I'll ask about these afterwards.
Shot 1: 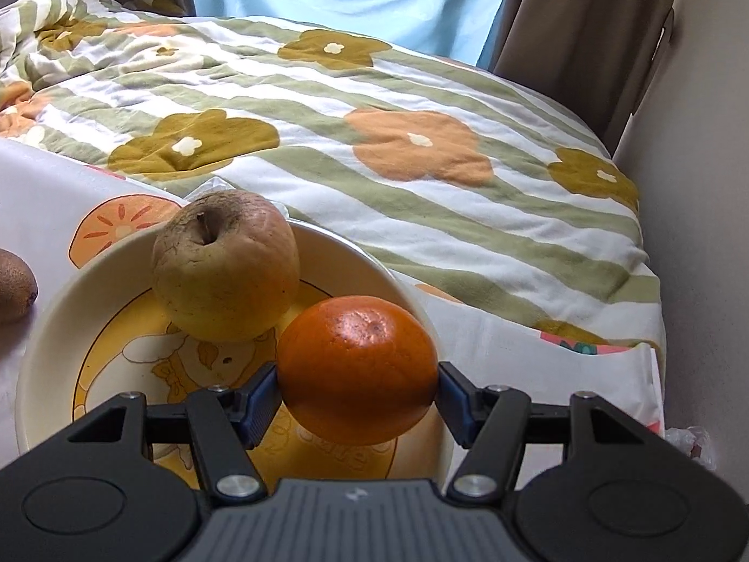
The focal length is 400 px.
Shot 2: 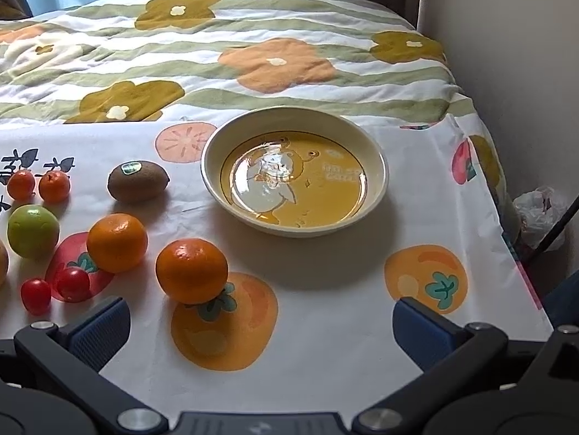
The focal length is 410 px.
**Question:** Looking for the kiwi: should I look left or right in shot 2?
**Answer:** Left

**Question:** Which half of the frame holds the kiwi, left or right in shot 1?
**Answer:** Left

